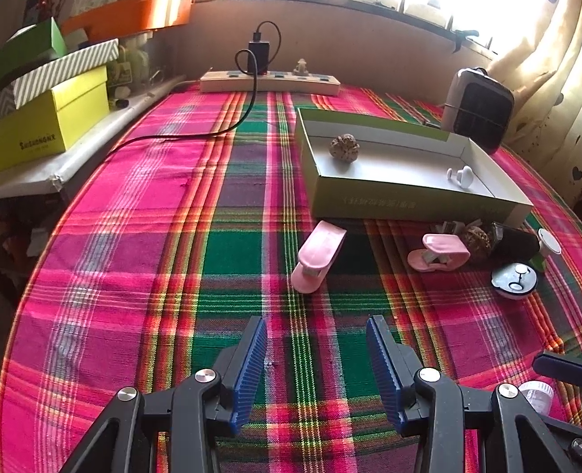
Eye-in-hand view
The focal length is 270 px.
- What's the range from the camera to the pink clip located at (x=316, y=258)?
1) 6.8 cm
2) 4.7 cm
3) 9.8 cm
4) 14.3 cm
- 4
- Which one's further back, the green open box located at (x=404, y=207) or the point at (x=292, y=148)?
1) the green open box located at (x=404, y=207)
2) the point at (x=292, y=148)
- 2
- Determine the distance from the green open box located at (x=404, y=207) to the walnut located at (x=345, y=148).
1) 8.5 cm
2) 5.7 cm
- 1
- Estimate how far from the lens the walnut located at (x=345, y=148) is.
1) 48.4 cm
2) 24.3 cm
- 2
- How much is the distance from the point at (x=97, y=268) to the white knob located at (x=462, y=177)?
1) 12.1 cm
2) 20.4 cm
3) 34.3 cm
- 3
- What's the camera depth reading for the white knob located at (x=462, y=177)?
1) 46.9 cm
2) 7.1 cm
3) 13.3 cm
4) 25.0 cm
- 4
